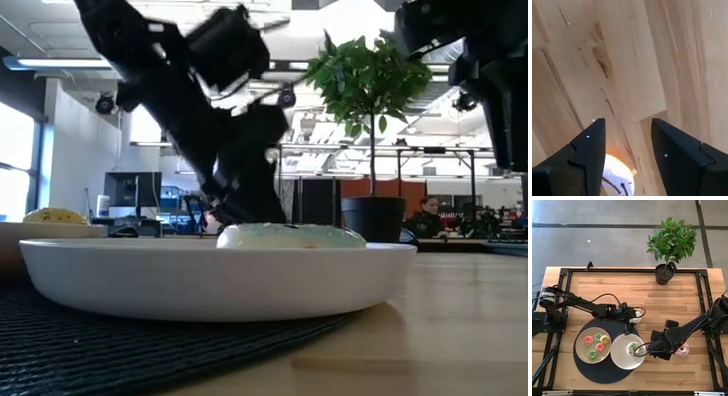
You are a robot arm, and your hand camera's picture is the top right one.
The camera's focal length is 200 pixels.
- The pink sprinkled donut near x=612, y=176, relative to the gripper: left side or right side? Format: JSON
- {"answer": "left"}
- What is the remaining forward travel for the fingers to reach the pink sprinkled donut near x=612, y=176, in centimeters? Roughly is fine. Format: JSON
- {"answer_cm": 5}
